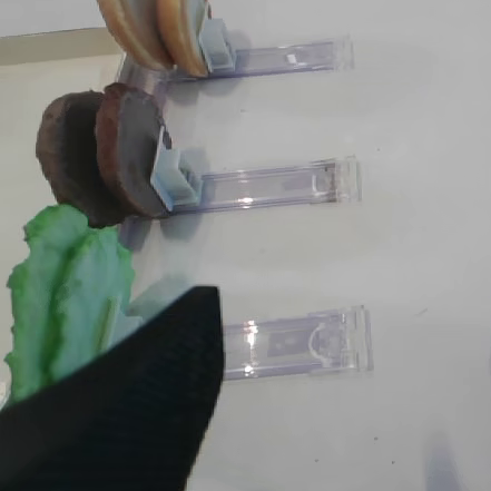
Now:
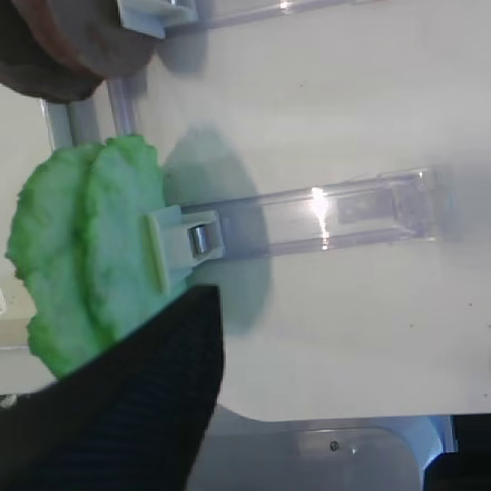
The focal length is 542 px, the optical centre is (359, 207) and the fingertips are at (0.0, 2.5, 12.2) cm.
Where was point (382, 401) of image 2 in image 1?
out of view
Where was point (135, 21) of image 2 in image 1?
[157, 185]
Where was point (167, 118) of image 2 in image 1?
[149, 267]
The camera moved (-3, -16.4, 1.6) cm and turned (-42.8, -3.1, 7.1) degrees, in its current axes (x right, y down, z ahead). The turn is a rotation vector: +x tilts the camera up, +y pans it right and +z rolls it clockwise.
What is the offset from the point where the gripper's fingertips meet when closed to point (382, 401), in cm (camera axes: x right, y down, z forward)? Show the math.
In image 1: out of view, so can't triangulate
Estimated depth: about 30.3 cm
Right of the camera = (x - centre x) * depth / focal length = (382 - 359) * 30.3 / 542 = 1.3 cm
Down from the camera = (y - centre y) * depth / focal length = (401 - 207) * 30.3 / 542 = 10.8 cm
Offset = (right, down, depth) - fingertips = (1.3, 10.8, 30.3) - (0.0, 2.5, 12.2) = (1.3, 8.3, 18.1) cm
Would the fingertips close on that exact spot? no
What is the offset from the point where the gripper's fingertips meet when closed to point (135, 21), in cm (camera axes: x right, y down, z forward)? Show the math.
In image 1: (157, 185)
Lens distortion: small
Without the rotation = (157, 185) rotated by (42.8, 3.1, -7.1) degrees = (88, -288)
Shift in y = -288 - 21 = -309 px
Pixels from centre = -288 - 207 = -495 px
Depth = (focal length * move down - pixels from centre * move ahead) / shift = (542 * (-16.4) - (-495) * 1.6) / (-309) = (-8888.8 - (-792)) / (-309) = -8096.8 / (-309) = 26.2 cm
Right of the camera: about -10.7 cm
Down from the camera: about -8.9 cm
Offset = (right, down, depth) - fingertips = (-10.7, -8.9, 26.2) - (0.0, 2.5, 12.2) = (-10.7, -11.4, 14.0) cm
Would the fingertips close on that exact spot? no
